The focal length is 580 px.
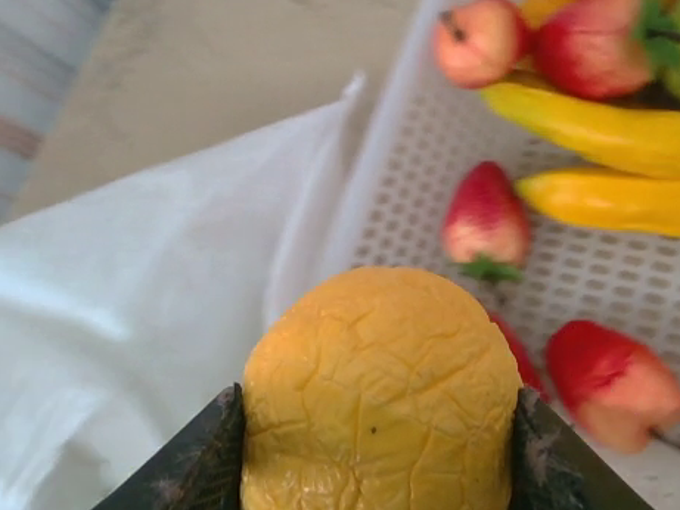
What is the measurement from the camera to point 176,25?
2.169ft

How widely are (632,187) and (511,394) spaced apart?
0.255 m

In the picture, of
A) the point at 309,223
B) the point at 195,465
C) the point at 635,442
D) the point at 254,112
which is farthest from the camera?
the point at 254,112

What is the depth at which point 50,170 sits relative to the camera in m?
0.693

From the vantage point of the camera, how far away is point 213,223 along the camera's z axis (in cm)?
30.8

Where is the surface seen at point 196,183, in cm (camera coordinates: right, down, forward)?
(-7.7, -3.9, 31.6)

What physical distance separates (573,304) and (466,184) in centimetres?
9.3

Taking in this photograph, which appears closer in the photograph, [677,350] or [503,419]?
[503,419]

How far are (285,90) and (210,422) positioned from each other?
1.581 ft

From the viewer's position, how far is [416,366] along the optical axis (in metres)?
0.080

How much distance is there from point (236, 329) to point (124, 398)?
0.060m

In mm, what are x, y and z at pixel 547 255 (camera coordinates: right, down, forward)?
(127, 0, 348)

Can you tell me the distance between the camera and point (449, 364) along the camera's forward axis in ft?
0.266

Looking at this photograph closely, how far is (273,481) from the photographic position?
83mm

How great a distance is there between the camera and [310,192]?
1.030 ft

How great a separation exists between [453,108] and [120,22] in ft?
1.836

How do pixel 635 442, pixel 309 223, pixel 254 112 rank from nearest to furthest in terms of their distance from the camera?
1. pixel 635 442
2. pixel 309 223
3. pixel 254 112

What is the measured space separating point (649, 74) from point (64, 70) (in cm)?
75.8

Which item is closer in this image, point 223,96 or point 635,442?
point 635,442

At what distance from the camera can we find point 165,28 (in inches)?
26.36

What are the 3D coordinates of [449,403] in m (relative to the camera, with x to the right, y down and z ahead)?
(0.015, 0.020, 0.078)

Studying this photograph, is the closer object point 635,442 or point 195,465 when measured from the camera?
point 195,465

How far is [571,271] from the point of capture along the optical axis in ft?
1.110
